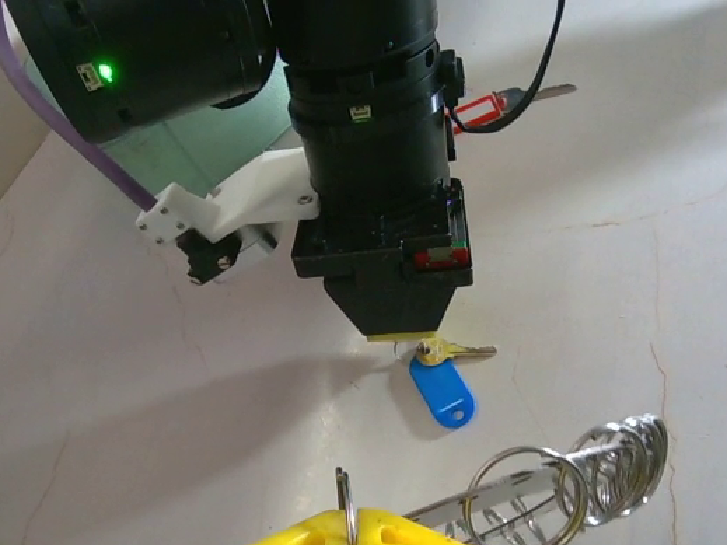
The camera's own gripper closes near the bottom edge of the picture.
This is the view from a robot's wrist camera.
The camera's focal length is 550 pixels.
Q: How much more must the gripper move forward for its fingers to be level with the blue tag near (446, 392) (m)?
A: about 0.169 metres
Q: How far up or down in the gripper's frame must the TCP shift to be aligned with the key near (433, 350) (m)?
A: 0.060 metres down
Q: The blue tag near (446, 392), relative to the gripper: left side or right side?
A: right
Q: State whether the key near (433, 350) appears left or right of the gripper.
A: right
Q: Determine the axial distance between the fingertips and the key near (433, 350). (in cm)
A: about 18.7 centimetres
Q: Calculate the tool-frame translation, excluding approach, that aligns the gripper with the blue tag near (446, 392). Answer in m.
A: 0.048 metres to the right, 0.075 metres down
